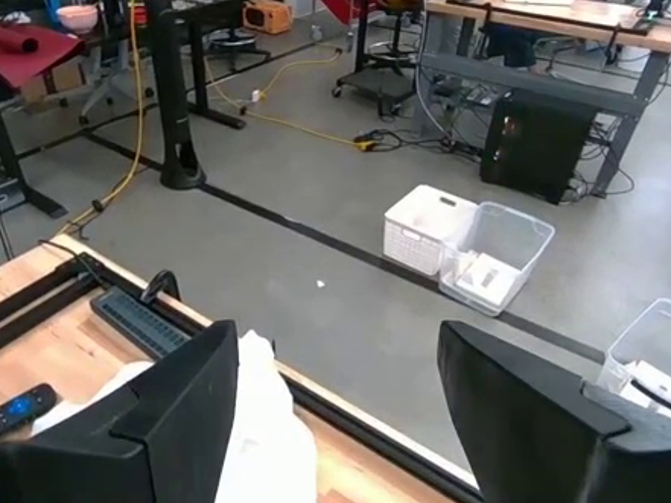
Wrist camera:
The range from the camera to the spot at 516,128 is 10 feet.
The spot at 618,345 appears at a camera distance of 6 feet.
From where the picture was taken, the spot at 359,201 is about 9 feet away.
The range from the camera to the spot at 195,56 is 11 feet.
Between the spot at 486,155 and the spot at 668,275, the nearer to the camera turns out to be the spot at 668,275.
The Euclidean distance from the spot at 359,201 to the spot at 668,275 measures 5 feet.
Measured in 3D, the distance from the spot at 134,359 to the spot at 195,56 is 10 feet.
